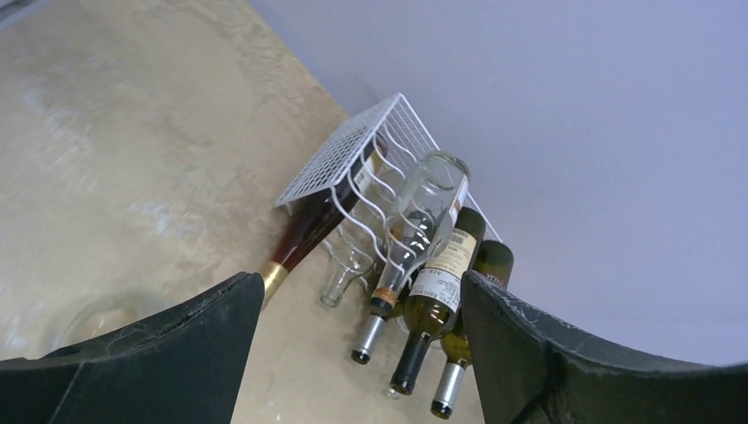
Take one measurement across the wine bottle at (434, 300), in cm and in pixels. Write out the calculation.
Real span ≈ 28.8 cm
Edges: (400, 392), (469, 208)
Span in the image = √((469 - 400)² + (392 - 208)²) = 197 px
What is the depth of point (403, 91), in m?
0.606
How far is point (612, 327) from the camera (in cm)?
92.7
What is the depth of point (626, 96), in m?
0.490
